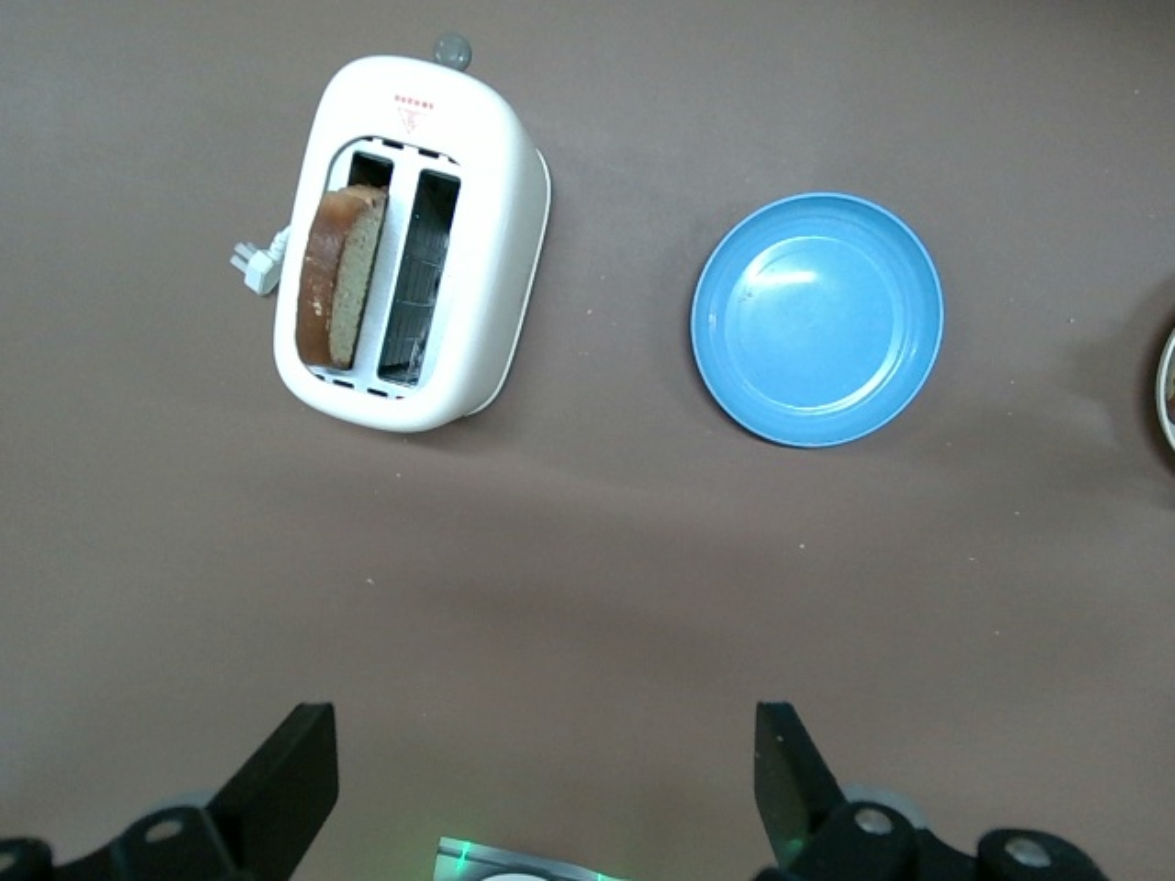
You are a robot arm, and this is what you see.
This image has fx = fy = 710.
Width across the blue plate at pixel x=817, y=301, please. -> approx. 19.5 cm
The toaster at pixel x=406, y=127 — depth? -> approx. 41.2 cm
Length of the slice at pixel x=349, y=221? -> approx. 10.2 cm
I need the actual distance from the blue plate at pixel x=817, y=301 to the slice at pixel x=349, y=221, not the on-screen one. -> approx. 36.4 cm
The slice at pixel x=349, y=221 — depth? -> approx. 38.3 cm
